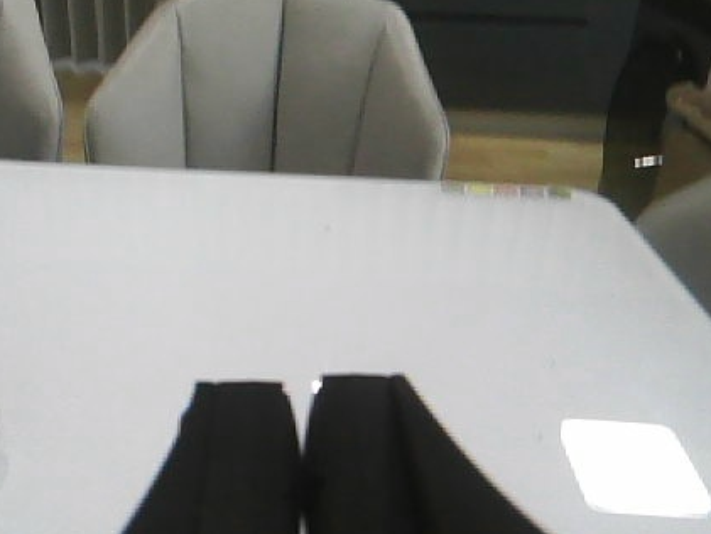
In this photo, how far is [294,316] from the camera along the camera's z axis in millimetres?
647

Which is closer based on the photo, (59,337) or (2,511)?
(2,511)

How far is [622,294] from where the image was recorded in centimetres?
73.0

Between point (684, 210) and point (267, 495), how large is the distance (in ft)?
2.664

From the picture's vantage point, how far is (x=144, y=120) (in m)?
1.119

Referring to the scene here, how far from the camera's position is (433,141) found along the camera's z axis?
42.45 inches

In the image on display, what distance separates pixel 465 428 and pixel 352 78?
0.707 m

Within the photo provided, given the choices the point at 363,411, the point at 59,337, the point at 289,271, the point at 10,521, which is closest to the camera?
the point at 363,411

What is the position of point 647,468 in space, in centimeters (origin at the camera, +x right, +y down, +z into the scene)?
(17.4, 12.0, 53.1)

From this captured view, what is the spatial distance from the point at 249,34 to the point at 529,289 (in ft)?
2.107

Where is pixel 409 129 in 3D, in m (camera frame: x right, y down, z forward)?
(0.071, -0.182, 1.098)

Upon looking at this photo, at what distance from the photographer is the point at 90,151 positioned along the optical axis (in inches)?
42.82

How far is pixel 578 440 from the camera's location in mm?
549

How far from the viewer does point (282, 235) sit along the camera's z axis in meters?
0.775

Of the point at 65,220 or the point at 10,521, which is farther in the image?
the point at 65,220

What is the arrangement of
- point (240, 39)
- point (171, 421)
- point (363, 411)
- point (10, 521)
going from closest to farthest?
point (363, 411) < point (10, 521) < point (171, 421) < point (240, 39)

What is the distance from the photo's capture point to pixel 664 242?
0.837m

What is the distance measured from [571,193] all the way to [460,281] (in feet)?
0.900

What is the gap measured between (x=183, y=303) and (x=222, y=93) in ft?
1.930

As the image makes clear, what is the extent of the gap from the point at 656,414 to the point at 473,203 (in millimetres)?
354

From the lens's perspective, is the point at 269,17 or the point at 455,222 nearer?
the point at 455,222

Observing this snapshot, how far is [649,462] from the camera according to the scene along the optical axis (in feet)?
1.763

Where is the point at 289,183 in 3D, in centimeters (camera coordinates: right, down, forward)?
(-7.1, -9.0, 89.4)
